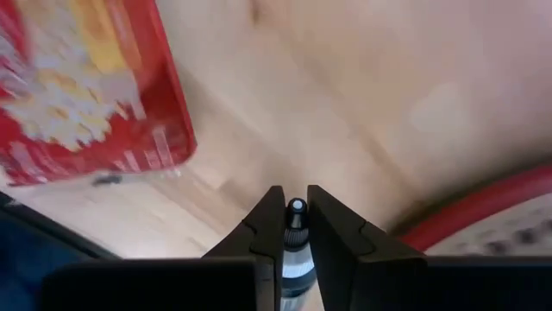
The distance from the camera to the spot at [493, 128] exceeds that to the black cap at [296, 210] by 4.0 cm.
Seen from the camera, the spot at [476, 146] lies at a depth of 14.5 cm.
Of the spot at [347, 161] and the small dark-capped bottle at [295, 250], the one with the larger depth is the spot at [347, 161].
The spot at [333, 282] appears at a camera distance of 7.3 cm.
Along the camera's viewing axis, the spot at [488, 71] is 12.5 cm out.
The distance from the camera to the spot at [141, 179] is 16.0 cm.
The depth of the spot at [139, 140] is 12.2 cm.
The small dark-capped bottle at [295, 250] lies at a distance from the black cap at [296, 210] of about 1.6 cm.
